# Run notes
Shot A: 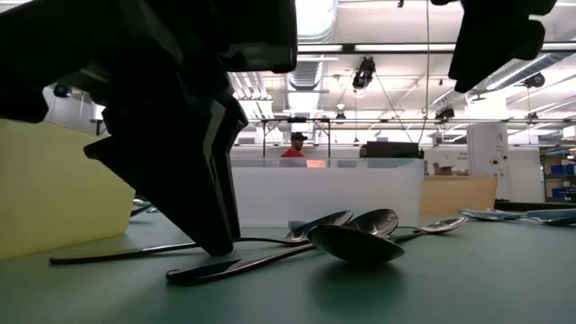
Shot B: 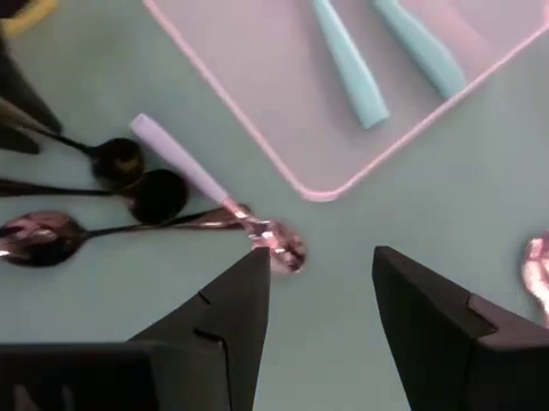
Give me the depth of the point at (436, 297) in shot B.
7.3 centimeters
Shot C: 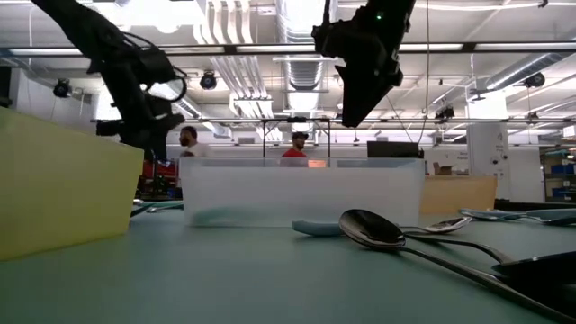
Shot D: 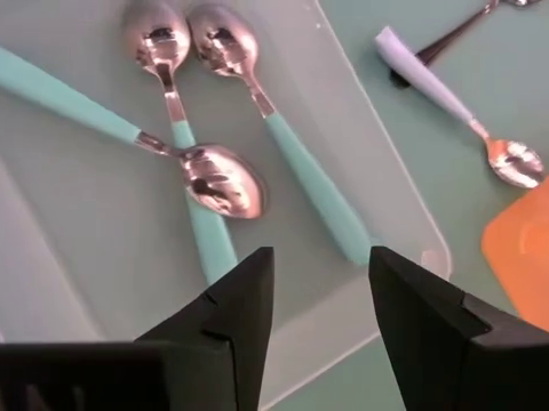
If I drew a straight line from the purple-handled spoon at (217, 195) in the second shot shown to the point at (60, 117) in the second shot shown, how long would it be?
14.0 centimeters
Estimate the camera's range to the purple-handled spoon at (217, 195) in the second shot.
25.2 centimeters
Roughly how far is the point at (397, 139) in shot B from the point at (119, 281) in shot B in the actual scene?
21.0 centimeters
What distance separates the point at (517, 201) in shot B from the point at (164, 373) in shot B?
25.7 centimeters
